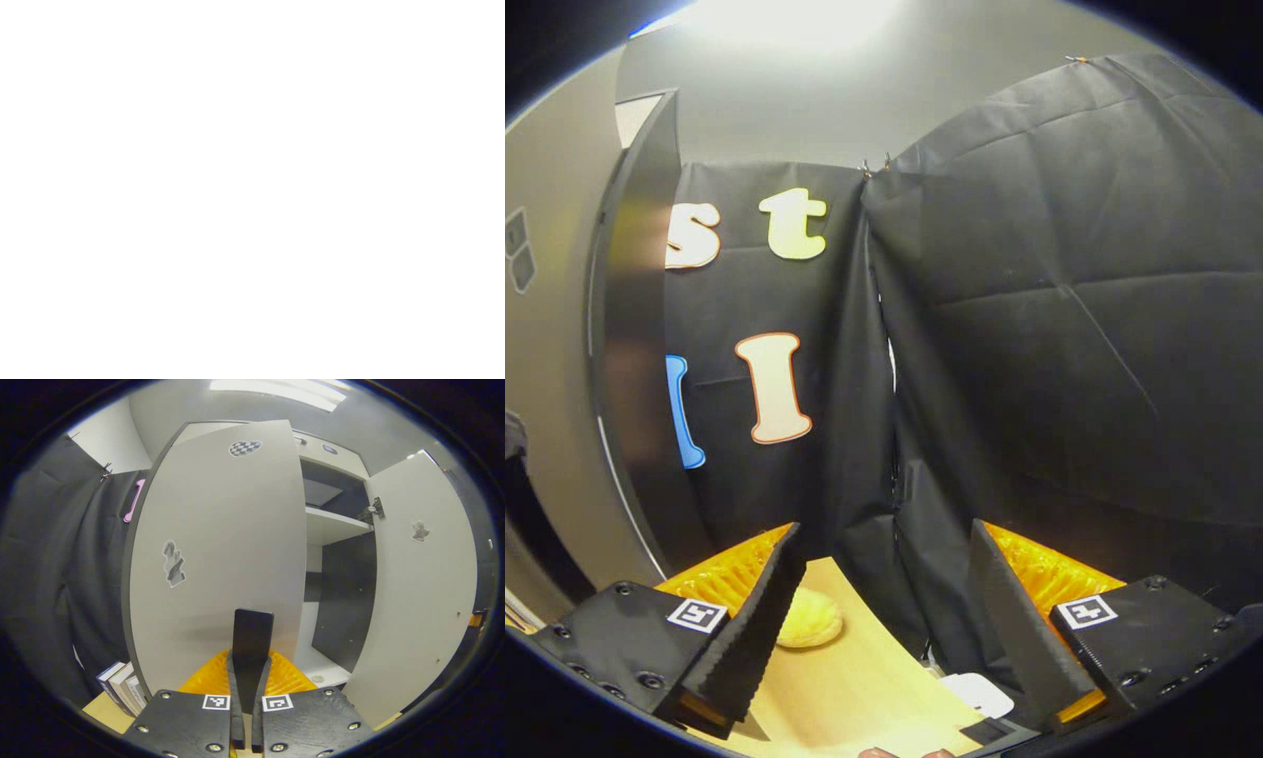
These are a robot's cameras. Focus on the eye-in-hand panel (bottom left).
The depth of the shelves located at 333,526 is 37.8 cm.
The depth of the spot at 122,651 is 57.7 cm.
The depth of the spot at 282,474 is 19.2 cm.
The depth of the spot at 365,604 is 36.6 cm.
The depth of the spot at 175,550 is 20.1 cm.
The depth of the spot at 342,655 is 40.6 cm.
